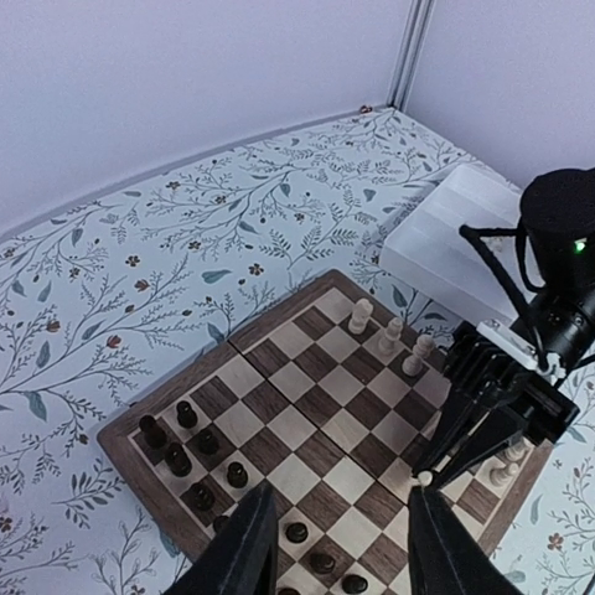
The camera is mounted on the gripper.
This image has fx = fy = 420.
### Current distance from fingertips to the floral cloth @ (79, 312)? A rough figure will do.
39 centimeters.

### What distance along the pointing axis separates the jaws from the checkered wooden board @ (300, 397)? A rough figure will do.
21 centimeters.

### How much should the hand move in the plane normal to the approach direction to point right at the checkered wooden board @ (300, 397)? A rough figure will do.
Left by 4 centimeters, then down by 14 centimeters.

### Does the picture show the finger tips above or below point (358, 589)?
Above.

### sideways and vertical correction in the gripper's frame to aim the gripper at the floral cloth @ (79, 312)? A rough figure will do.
Left by 27 centimeters, then down by 10 centimeters.

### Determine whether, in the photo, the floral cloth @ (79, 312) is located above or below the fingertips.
Above.

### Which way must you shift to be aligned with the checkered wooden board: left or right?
Left.

